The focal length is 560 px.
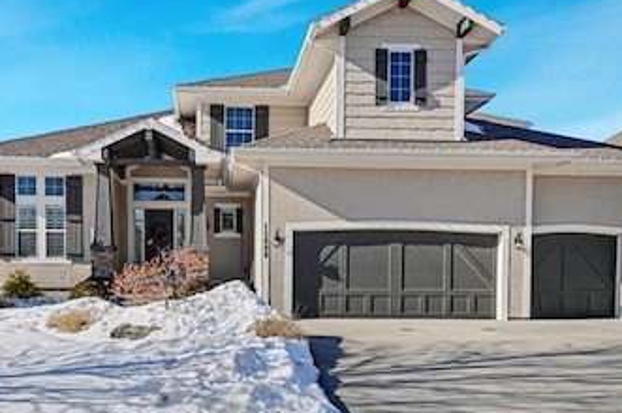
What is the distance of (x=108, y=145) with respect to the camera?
14.0 m

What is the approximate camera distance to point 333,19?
12.9m

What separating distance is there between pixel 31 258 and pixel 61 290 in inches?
47.7

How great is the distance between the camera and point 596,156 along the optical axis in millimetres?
13051

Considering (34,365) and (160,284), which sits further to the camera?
(160,284)

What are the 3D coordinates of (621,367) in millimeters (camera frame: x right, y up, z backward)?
(4386, -2280, -7754)

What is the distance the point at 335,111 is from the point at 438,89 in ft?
8.07

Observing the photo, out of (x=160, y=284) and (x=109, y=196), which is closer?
(x=160, y=284)

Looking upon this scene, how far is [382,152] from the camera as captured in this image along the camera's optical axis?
1212 centimetres

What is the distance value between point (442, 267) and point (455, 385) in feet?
19.6

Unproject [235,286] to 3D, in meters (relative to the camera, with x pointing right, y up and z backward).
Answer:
(-1.64, -1.76, -12.16)

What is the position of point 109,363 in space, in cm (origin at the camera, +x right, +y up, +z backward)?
(-252, -198, -692)

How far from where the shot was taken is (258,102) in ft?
56.5

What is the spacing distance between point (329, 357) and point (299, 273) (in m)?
4.19

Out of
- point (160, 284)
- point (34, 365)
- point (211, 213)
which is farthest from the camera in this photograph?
point (211, 213)

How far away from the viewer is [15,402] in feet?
16.6

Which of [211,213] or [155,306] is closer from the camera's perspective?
[155,306]

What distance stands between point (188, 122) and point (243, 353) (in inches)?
538

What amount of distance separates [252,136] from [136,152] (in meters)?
3.80

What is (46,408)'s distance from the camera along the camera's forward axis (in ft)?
16.1

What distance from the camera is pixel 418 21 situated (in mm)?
13521

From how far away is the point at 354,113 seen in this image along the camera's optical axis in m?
13.2

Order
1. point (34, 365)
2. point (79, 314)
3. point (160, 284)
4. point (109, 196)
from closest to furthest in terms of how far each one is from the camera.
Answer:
point (34, 365) → point (79, 314) → point (160, 284) → point (109, 196)
